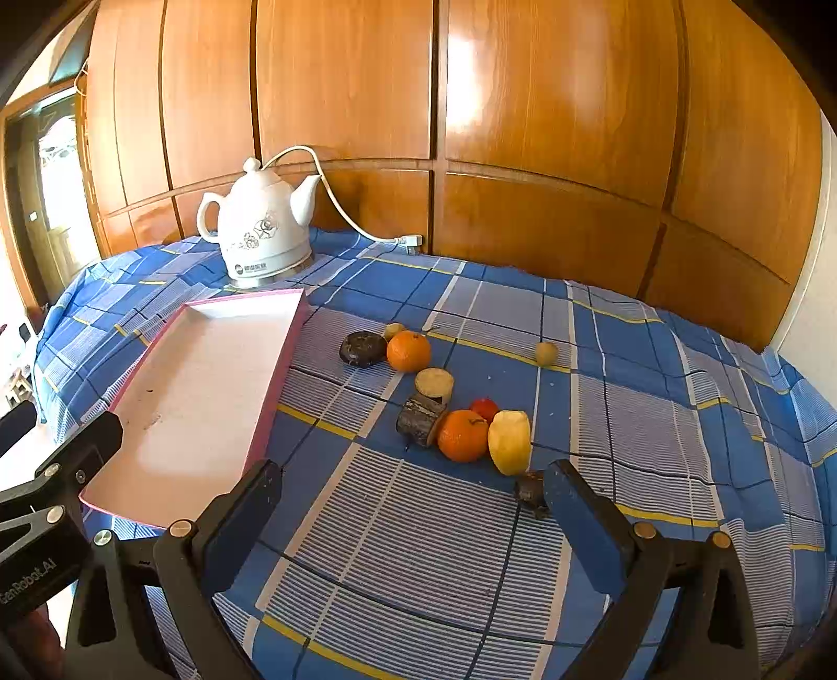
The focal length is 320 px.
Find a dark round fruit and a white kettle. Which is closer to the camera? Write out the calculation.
Dark round fruit: pixel (364, 348), depth ≈ 30.1 cm
White kettle: pixel (262, 218), depth ≈ 39.2 cm
Comparison: 30.1 < 39.2
Closer to the camera: dark round fruit
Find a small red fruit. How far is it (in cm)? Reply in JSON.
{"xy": [484, 407], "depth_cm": 25.5}
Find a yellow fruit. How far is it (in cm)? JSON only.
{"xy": [510, 444], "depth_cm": 20.9}
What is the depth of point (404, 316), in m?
0.38
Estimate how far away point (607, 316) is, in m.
0.41
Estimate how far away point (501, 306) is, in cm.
40.7
